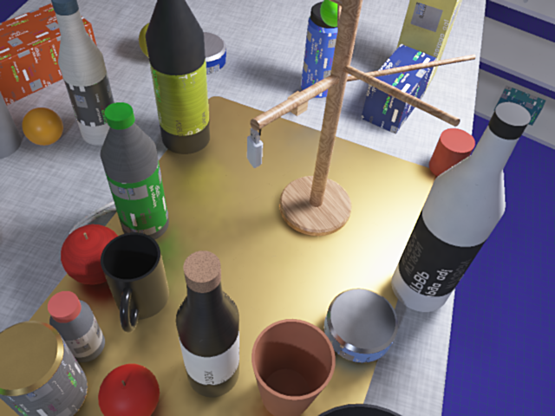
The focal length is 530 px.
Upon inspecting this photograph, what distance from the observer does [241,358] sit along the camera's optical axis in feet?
2.044

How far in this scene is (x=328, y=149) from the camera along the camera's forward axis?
658 mm

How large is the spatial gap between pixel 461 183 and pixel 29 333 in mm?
444

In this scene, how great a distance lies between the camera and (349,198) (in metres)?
0.768

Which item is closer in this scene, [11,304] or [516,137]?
[516,137]

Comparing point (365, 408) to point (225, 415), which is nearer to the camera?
point (365, 408)

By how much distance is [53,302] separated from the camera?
0.542m

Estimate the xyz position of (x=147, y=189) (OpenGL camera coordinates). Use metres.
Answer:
(-0.156, 0.022, -0.638)

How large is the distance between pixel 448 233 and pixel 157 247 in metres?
0.319

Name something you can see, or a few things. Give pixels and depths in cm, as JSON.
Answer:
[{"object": "bottle", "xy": [208, 328], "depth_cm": 47.2}, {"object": "USB stick", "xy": [254, 148], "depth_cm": 51.8}, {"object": "box", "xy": [410, 82], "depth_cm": 82.7}, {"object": "cup", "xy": [291, 366], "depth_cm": 60.8}]

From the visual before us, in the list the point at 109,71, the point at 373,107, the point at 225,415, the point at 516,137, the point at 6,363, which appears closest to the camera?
the point at 516,137

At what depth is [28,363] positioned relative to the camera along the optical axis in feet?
1.622

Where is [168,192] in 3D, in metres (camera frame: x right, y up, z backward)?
(-0.158, 0.022, -0.769)

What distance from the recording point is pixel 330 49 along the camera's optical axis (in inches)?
32.83

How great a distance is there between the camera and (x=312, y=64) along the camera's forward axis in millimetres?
861

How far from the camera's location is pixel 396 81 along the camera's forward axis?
32.54 inches

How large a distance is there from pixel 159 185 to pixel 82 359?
220 mm

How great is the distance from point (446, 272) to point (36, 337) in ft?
1.424
